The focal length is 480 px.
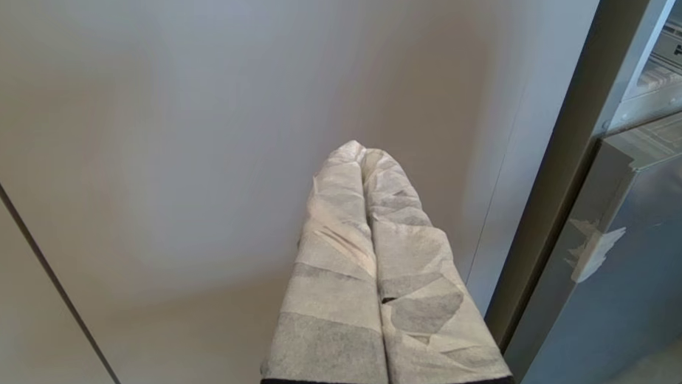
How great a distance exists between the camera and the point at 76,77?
29.5 centimetres

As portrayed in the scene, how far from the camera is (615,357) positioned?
1046 mm

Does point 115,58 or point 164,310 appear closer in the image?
point 115,58

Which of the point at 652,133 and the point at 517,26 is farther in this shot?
the point at 652,133

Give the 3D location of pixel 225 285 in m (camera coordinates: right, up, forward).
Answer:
(-0.118, -0.094, 0.484)

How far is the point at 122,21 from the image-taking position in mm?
287

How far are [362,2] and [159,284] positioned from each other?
30.5cm

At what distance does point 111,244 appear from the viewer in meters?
0.390

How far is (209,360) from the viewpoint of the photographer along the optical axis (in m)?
0.556

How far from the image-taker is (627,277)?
0.729 m

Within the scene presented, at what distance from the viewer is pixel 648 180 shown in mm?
549

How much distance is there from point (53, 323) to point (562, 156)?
0.588 m

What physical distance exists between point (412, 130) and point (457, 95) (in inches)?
2.07

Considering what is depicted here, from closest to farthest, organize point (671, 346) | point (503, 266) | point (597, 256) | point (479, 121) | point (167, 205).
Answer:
1. point (167, 205)
2. point (479, 121)
3. point (597, 256)
4. point (503, 266)
5. point (671, 346)

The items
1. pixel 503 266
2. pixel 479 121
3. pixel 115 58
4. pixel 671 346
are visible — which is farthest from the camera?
pixel 671 346

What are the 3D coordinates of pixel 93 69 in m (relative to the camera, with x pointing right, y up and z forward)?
(-0.158, 0.078, 0.297)

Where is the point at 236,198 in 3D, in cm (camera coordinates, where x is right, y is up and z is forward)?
(-9.2, -0.5, 41.8)

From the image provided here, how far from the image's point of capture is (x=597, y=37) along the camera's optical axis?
0.515 m

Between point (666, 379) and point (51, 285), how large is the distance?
4.414 feet

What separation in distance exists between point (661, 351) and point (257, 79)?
1.320 m

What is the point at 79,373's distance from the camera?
473 millimetres

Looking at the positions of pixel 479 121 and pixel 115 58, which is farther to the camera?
pixel 479 121

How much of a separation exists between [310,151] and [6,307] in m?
0.284
